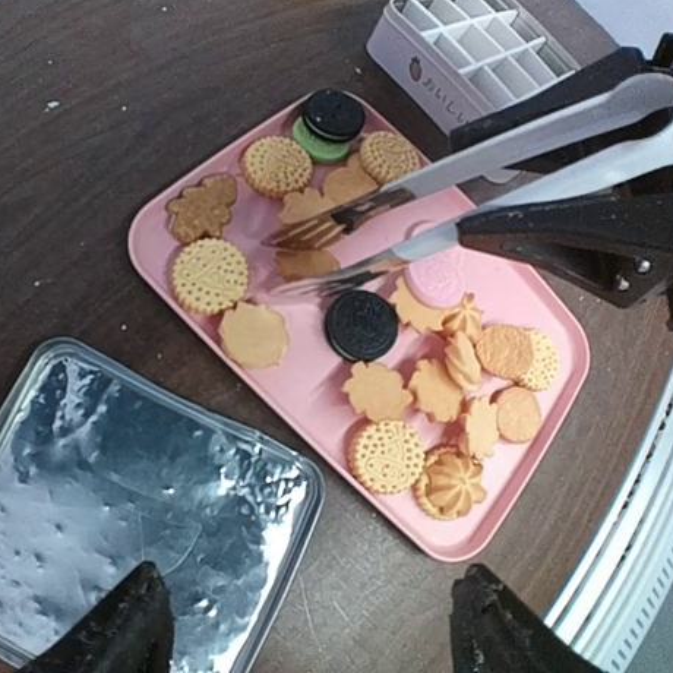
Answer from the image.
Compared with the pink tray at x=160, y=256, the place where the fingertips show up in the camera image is lower.
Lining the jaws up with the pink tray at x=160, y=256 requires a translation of 9.3 cm to the left and 1.2 cm up.
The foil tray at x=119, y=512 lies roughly 19.3 cm from the fingertips.
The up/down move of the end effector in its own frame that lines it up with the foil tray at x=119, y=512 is 10.4 cm down.
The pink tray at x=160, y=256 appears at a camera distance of 29.0 cm.
